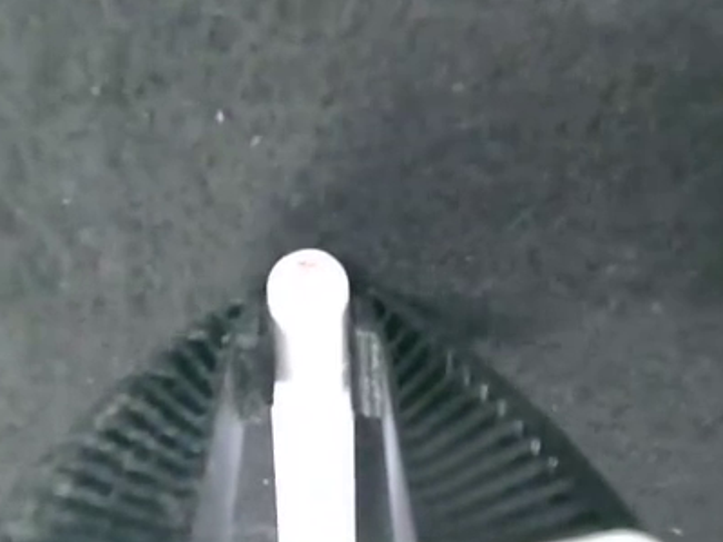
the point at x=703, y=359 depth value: 11.9 cm
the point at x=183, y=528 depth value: 8.6 cm
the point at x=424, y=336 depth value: 11.4 cm
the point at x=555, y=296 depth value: 11.6 cm
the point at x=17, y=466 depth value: 13.6 cm
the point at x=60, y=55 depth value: 10.4 cm
